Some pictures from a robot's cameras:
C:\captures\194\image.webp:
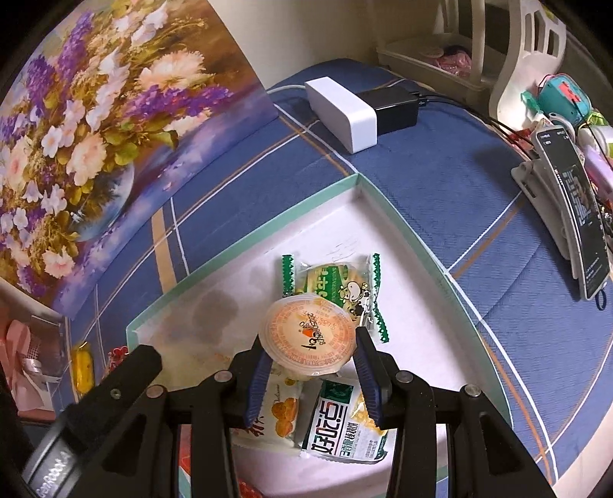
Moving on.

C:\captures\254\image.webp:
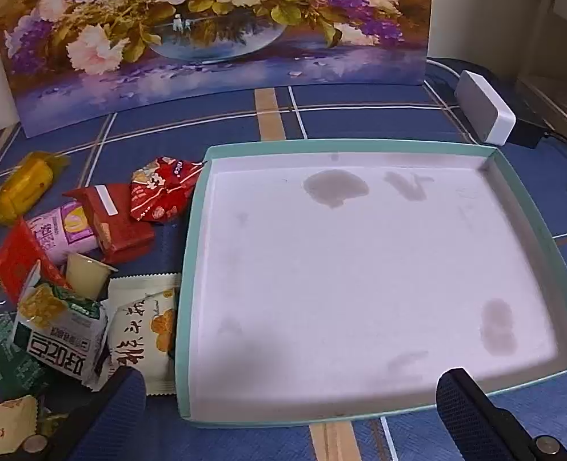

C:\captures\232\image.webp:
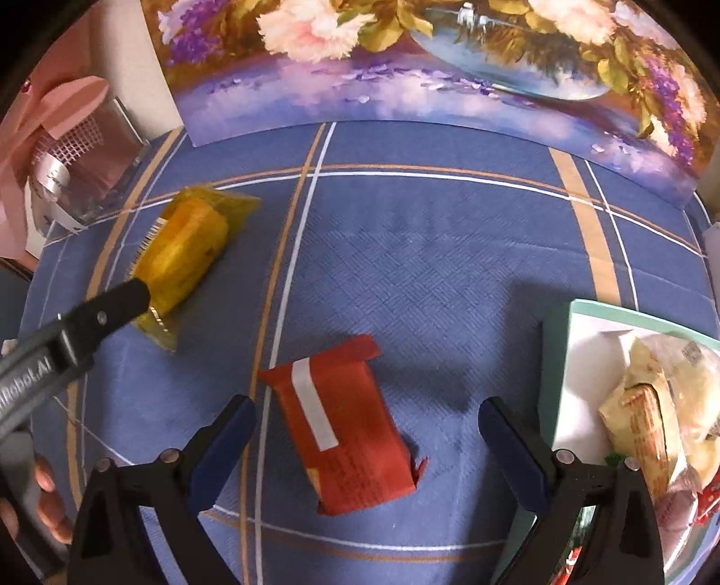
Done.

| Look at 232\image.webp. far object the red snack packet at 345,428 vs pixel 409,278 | Pixel 409,278 |
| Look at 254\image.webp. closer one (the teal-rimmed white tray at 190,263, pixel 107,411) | Pixel 107,411 |
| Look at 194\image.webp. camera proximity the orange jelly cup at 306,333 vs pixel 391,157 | The orange jelly cup at 306,333 |
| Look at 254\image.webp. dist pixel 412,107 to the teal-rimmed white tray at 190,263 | 13.4 in |
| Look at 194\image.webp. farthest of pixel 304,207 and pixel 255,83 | Pixel 255,83 |
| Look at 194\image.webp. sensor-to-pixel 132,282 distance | 10.4 in |
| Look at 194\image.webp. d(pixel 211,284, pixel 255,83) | 10.0 in |
